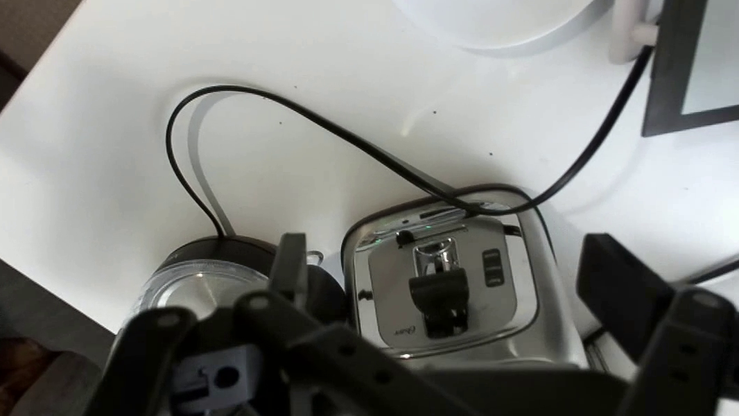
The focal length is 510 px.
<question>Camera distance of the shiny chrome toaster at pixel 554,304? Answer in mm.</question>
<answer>~334 millimeters</answer>
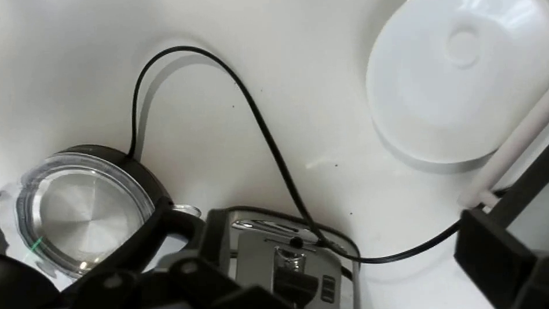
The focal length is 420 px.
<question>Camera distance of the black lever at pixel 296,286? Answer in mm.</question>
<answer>~352 millimeters</answer>
